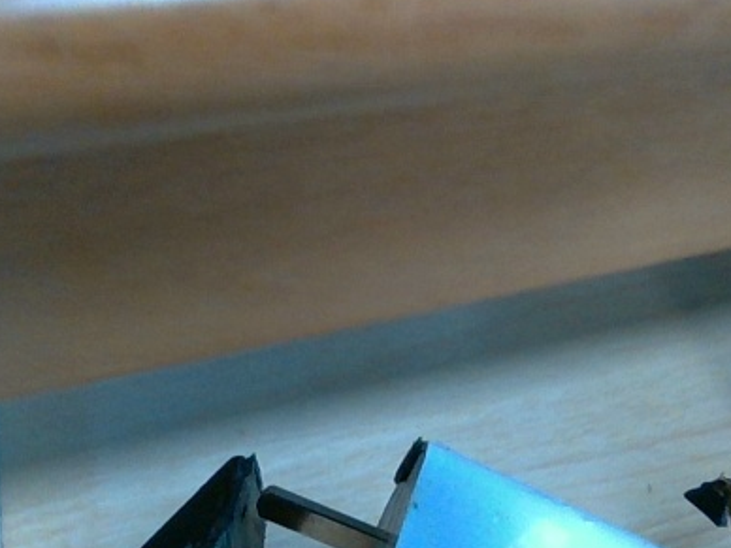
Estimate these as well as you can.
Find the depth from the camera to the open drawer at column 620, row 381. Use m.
0.291 m
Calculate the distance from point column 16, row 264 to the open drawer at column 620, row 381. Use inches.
9.4 in
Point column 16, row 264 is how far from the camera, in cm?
11.3 cm
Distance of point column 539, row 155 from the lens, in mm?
121 mm
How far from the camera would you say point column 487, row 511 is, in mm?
83 mm
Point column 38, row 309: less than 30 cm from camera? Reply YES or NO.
YES
